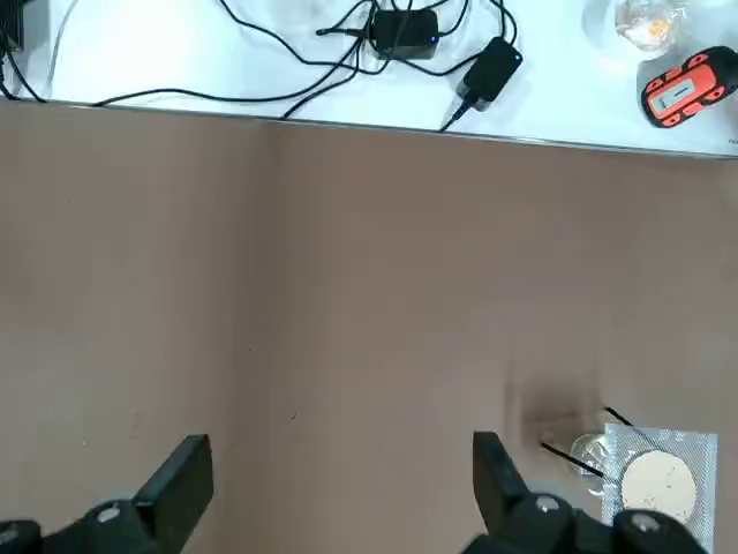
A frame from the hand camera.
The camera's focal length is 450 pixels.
Q1. From where this photo was taken, how far away is the spot at (466, 381)?
A1. The spot at (466, 381) has a depth from the camera of 0.583 meters.

Q2. What's the z-distance of the spot at (597, 426) from the camera?
A2. The spot at (597, 426) has a depth from the camera of 0.591 meters.

Q3. Guess how far the spot at (445, 371) is from the lens.
A3. From where the picture was taken, the spot at (445, 371) is about 0.582 meters away.

Q4. Is the camera closer to the spot at (137, 227) than to the spot at (182, 506)? Write 1 for yes and 0 for no.
A4. 0

Q5. Tell me how far into the scene the spot at (366, 368) sits, measured from the camera.
A5. The z-distance from the camera to the spot at (366, 368) is 0.575 meters.

Q6. Tell me the distance from the camera to the spot at (257, 252).
A6. The spot at (257, 252) appears at a camera distance of 0.575 meters.

